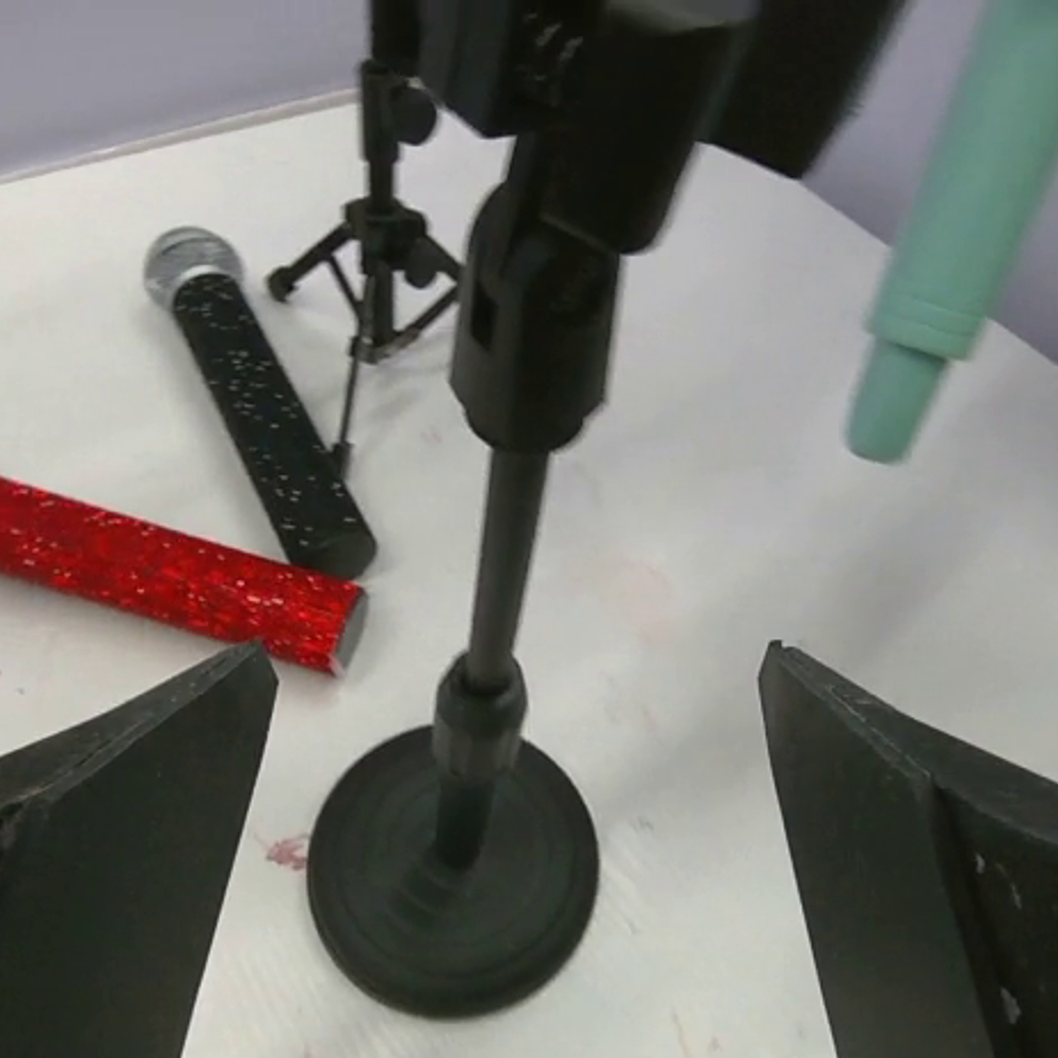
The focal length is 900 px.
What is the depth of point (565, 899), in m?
0.335
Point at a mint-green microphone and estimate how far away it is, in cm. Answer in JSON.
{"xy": [1036, 58], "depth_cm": 22.2}
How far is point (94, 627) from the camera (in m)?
0.381
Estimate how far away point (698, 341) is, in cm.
55.2
